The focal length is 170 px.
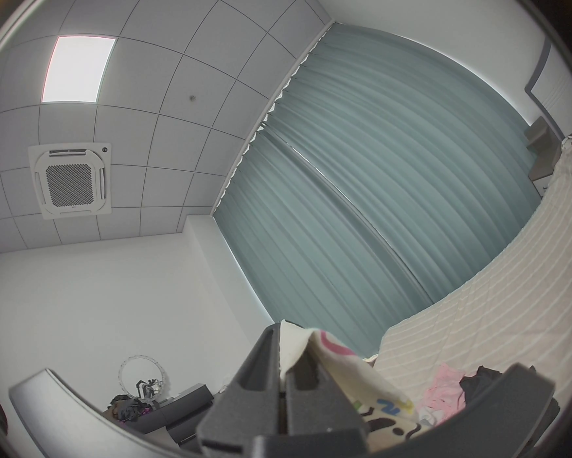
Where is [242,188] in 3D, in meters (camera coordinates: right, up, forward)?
(-0.598, 0.560, 2.282)

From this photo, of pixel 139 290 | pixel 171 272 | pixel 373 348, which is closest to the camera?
pixel 373 348

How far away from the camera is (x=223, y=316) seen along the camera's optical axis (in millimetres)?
1934

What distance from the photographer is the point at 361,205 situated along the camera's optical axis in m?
1.38

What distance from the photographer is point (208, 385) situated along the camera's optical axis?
4.312 feet

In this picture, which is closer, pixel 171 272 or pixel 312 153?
pixel 312 153

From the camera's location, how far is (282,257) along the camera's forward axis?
6.358ft

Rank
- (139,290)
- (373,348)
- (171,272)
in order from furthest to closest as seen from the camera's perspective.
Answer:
(171,272) → (139,290) → (373,348)

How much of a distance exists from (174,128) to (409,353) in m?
2.57

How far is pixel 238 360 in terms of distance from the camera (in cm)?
170.9

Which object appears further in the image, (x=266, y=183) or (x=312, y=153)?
(x=266, y=183)

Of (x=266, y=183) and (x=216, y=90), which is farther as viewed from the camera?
(x=266, y=183)

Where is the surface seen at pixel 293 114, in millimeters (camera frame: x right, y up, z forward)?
(95, 1290, 1705)

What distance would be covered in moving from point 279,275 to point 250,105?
206.2 cm

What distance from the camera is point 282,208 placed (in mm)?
1897

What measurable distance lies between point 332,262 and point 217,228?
192.5 cm

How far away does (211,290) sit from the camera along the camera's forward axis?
2061 millimetres

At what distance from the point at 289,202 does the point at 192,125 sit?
4.489ft

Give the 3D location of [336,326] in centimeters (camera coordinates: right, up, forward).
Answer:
(54.2, -101.1, 157.7)

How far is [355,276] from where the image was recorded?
1446mm

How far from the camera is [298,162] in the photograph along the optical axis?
5.647 ft

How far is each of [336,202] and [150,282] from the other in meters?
2.42

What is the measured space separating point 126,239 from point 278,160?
8.032 ft
